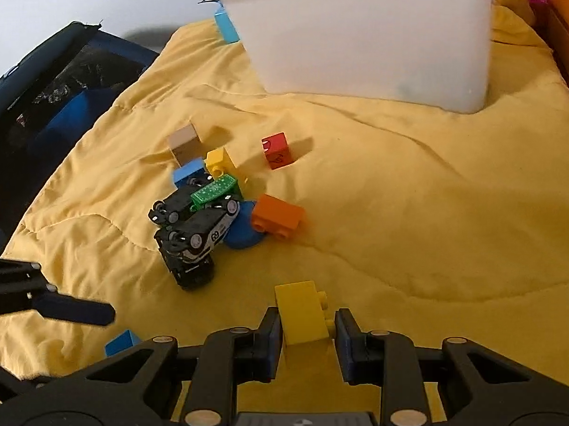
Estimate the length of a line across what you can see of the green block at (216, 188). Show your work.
True size ~ 3.8 cm
Opposite edges: (191, 201), (236, 179)
Apparent size = sqrt((236 - 191)**2 + (201 - 179)**2) = 50 px
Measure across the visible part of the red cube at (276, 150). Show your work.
True size ~ 2.8 cm
Opposite edges: (270, 135), (282, 166)
Apparent size = sqrt((282 - 270)**2 + (166 - 135)**2) = 33 px
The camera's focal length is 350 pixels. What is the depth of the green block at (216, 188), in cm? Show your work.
Depth = focal length * true size / apparent size = 350 * 3.8 / 50 = 26.6 cm
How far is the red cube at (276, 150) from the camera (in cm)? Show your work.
Depth = focal length * true size / apparent size = 350 * 2.8 / 33 = 29.7 cm
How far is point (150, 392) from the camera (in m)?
0.064
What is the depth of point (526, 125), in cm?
23.9
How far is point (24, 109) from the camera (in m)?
0.476
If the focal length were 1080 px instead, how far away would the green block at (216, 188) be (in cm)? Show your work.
Depth = focal length * true size / apparent size = 1080 * 3.8 / 50 = 82.1 cm
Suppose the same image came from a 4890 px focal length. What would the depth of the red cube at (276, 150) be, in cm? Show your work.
Depth = focal length * true size / apparent size = 4890 * 2.8 / 33 = 414.9 cm
